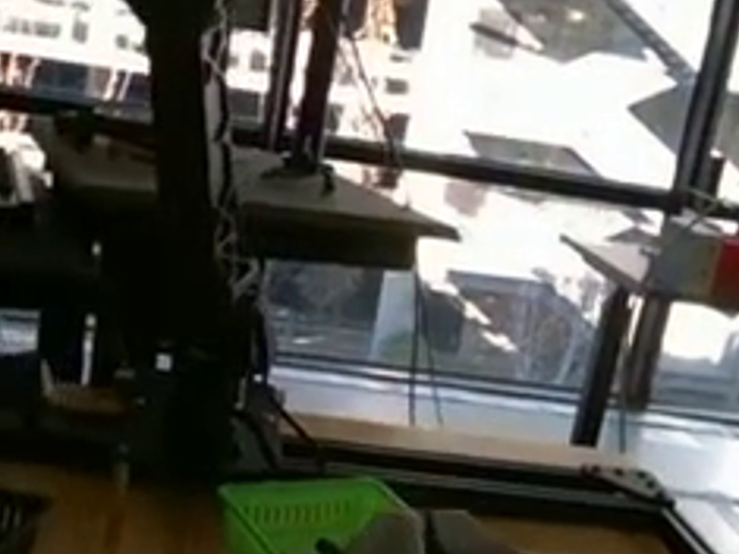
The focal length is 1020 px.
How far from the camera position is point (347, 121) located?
11.756 feet

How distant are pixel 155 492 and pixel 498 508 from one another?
0.862 feet

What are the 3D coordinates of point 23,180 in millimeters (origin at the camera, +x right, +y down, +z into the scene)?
(-433, -118, 1269)

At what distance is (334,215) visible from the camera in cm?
121.1

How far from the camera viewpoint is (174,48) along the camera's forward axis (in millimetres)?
619

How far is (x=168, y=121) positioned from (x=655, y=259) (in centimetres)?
205.9

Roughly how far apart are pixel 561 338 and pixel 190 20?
10.500 ft

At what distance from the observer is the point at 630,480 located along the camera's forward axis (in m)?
0.85

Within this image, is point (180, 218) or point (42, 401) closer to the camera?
point (42, 401)

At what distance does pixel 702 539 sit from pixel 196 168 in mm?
456

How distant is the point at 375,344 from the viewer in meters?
3.63

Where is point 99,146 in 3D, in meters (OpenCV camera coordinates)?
(-0.352, -0.167, 1.327)

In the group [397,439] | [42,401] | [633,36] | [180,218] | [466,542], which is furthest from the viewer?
[633,36]

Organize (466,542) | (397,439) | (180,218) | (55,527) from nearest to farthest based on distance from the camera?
1. (466,542)
2. (55,527)
3. (180,218)
4. (397,439)

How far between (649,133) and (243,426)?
3.17m

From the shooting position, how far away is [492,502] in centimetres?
77.8

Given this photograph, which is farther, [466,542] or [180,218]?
[180,218]

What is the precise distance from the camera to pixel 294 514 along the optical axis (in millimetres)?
626

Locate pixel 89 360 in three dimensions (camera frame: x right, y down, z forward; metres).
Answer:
(-0.292, 0.088, 1.047)

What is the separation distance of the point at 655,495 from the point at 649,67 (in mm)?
3058

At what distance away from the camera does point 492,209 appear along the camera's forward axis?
362.0 centimetres

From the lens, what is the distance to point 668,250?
2.51 metres

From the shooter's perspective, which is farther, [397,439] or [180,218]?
[397,439]
